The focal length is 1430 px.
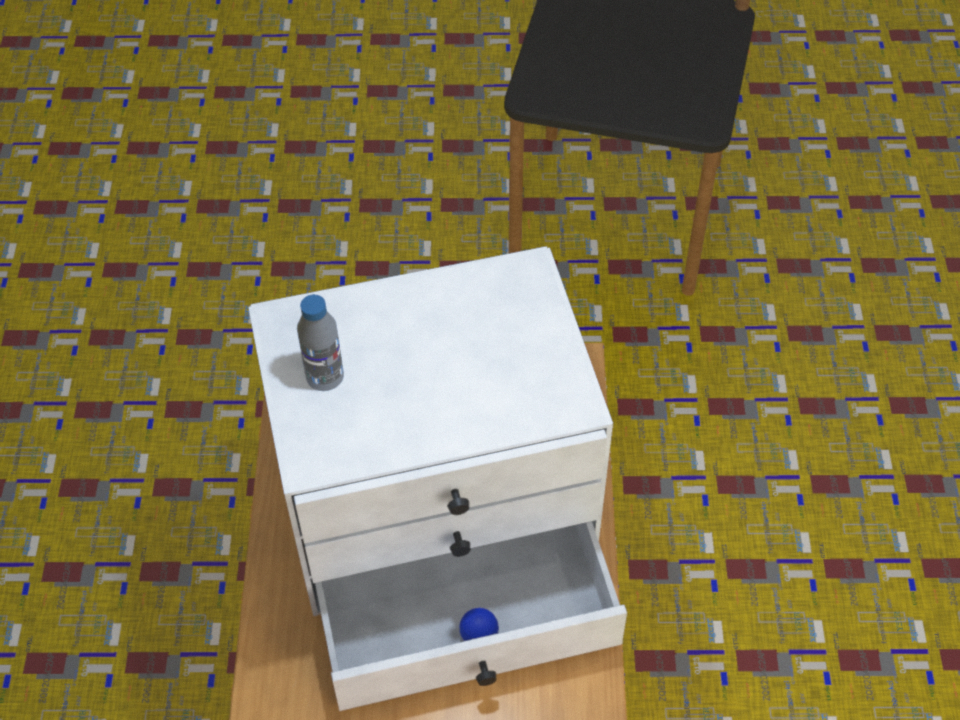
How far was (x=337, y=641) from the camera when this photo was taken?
1.92 metres

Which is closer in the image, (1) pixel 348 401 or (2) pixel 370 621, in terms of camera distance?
(1) pixel 348 401

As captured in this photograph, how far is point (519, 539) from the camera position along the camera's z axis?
6.578 ft

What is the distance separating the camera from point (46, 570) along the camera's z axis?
8.799 ft

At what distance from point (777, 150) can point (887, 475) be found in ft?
2.88

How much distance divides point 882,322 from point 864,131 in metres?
0.56

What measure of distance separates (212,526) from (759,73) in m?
1.71

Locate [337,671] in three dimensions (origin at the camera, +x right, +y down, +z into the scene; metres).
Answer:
(-0.178, 0.390, 1.791)

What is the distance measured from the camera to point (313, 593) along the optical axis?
6.277 ft

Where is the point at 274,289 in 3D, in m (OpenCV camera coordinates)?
(-0.441, -0.151, 3.071)

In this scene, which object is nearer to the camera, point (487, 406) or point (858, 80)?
point (487, 406)

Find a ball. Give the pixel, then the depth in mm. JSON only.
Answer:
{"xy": [478, 624], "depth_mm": 1873}

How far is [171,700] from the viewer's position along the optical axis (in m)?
2.53

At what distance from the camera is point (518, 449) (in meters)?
1.73

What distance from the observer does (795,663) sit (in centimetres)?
255.9

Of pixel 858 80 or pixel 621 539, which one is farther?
pixel 858 80

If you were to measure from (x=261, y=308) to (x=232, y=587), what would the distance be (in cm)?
96.3

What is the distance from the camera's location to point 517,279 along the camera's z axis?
73.66 inches
